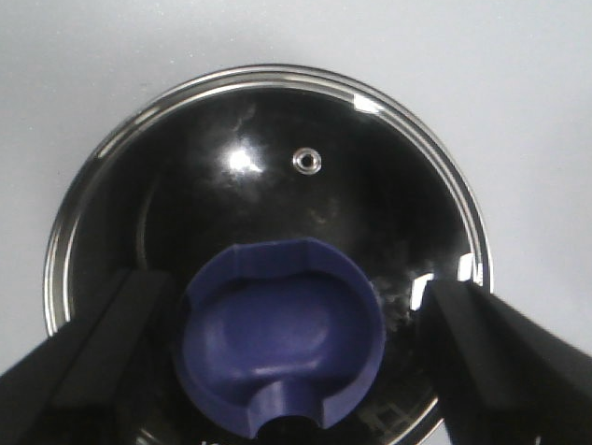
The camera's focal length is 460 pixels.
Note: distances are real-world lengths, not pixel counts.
The straight-line distance between pixel (x=70, y=47) and pixel (x=360, y=236) is 19.2 cm.
The straight-line distance between pixel (x=267, y=167) and pixel (x=364, y=278) is 13.6 cm.
The straight-line distance between pixel (x=377, y=42) and pixel (x=59, y=262) is 19.8 cm.
The distance from the camera to pixel (x=70, y=47) is 24.9 cm.
The depth offset of pixel (x=204, y=102) relative to pixel (x=364, y=278) is 4.0 cm.
The camera is separated from pixel (x=377, y=42) by 25.8 cm.
Comparing pixel (x=267, y=167) with pixel (x=59, y=262), the nearer to the camera is pixel (x=59, y=262).
